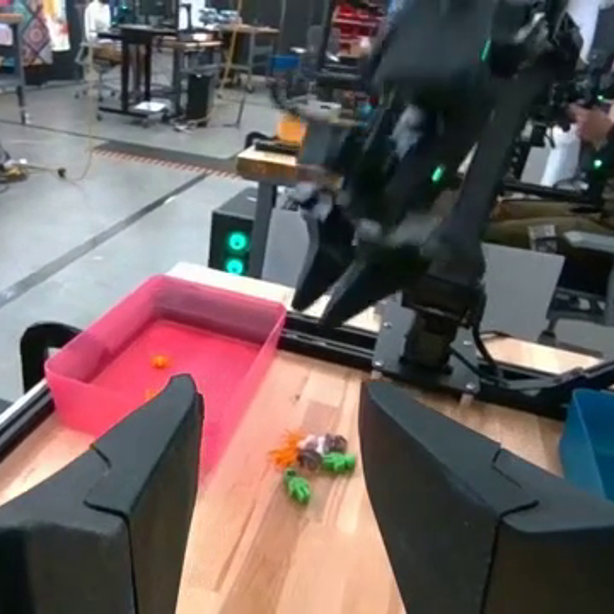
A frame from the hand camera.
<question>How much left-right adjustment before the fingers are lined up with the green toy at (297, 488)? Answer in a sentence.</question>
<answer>The lateral offset of the green toy at (297, 488) from the gripper fingertips is 1.8 in to the right.</answer>
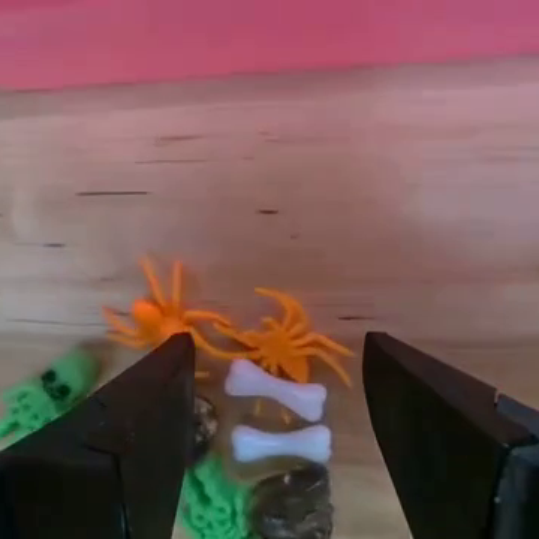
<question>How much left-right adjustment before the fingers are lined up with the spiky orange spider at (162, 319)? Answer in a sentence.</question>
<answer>The lateral offset of the spiky orange spider at (162, 319) from the gripper fingertips is 1.2 in to the left.</answer>
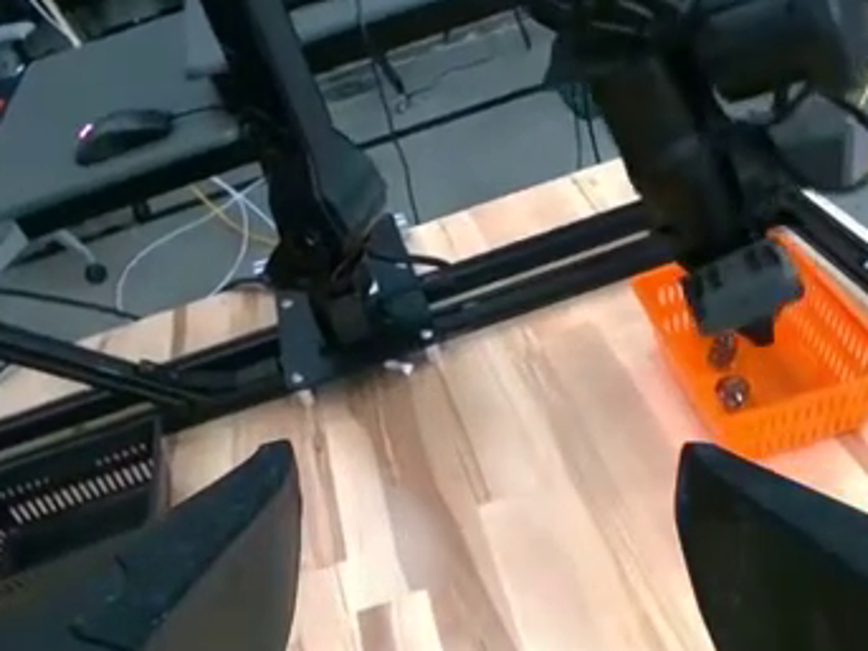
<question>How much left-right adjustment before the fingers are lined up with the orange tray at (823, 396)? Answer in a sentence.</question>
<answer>The lateral offset of the orange tray at (823, 396) from the gripper fingertips is 8.5 in to the right.</answer>
